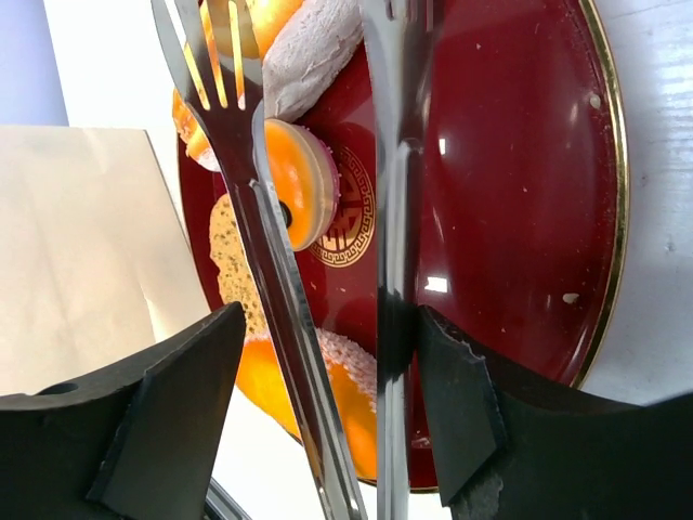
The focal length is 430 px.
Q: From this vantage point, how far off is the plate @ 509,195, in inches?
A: 6.4 inches
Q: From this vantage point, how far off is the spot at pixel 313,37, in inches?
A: 7.0 inches
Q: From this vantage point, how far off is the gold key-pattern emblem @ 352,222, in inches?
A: 9.0 inches
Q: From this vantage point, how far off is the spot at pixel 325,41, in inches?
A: 7.1 inches
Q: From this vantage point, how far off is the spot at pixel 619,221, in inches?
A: 4.5 inches
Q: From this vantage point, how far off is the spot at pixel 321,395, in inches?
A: 5.6 inches
